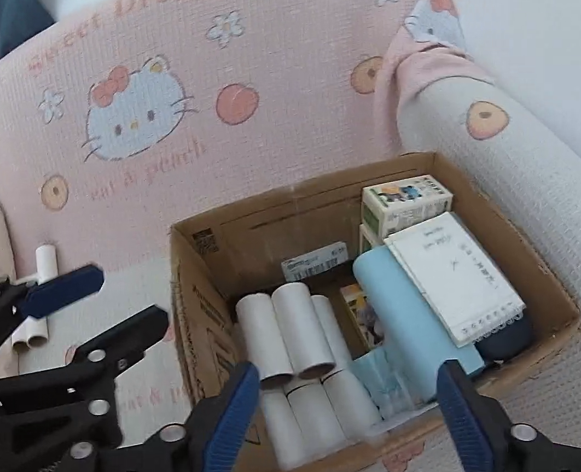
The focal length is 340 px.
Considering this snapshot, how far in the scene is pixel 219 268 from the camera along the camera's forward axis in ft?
1.117

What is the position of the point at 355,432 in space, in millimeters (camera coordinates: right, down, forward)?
(55, 181, 267)

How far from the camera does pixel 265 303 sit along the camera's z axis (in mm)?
341

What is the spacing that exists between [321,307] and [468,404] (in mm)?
278

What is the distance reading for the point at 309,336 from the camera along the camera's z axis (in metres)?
0.313

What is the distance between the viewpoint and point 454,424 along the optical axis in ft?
0.282

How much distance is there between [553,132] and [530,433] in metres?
0.336

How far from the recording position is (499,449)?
0.062 meters

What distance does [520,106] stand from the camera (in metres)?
0.290

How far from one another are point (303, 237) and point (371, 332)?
0.409 feet

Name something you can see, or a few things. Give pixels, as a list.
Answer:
- spiral notepad [458, 273]
- light blue pouch [398, 312]
- open cardboard box [190, 301]

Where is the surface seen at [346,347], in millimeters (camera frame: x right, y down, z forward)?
(57, 115, 332)

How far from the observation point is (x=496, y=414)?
7.4 centimetres

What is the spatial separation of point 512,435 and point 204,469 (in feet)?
0.266

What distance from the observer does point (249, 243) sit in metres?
0.333
